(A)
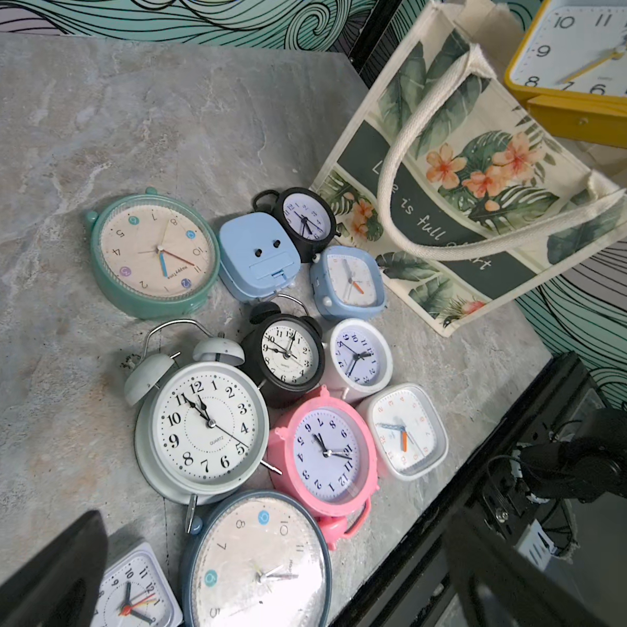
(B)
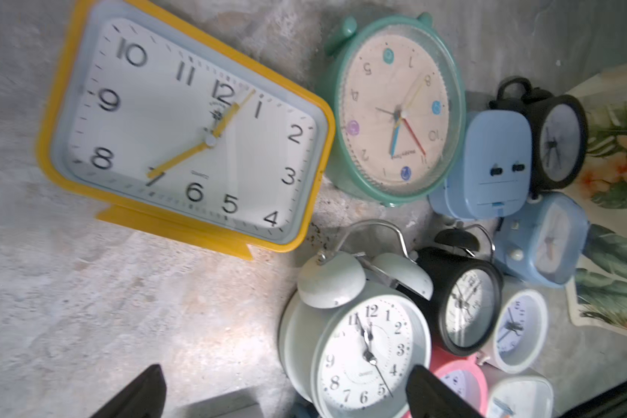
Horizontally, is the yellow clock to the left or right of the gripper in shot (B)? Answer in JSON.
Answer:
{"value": "left"}
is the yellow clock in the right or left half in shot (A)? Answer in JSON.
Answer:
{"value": "right"}
